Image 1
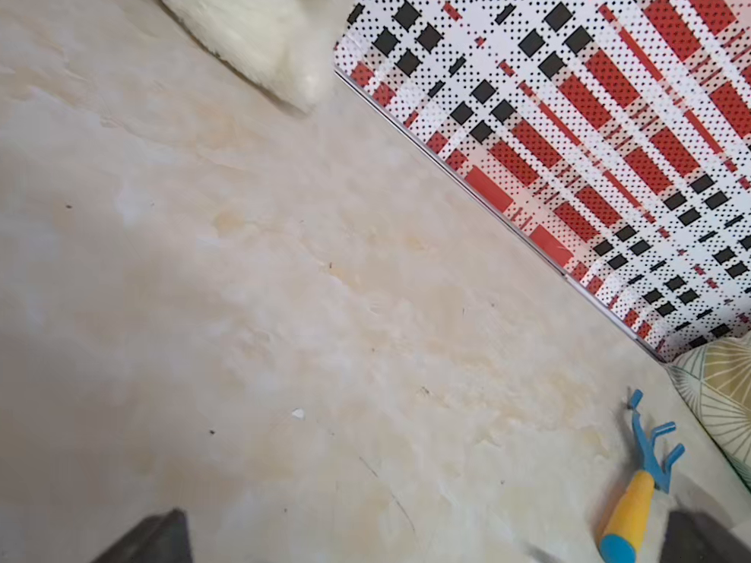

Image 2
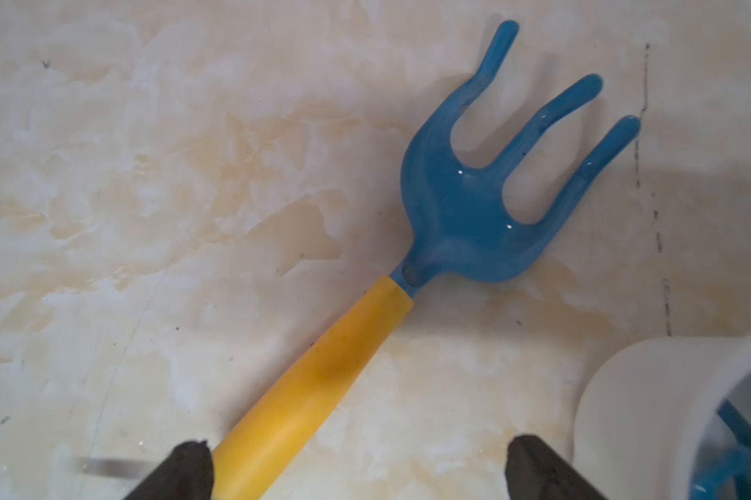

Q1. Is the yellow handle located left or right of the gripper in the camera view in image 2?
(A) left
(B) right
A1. A

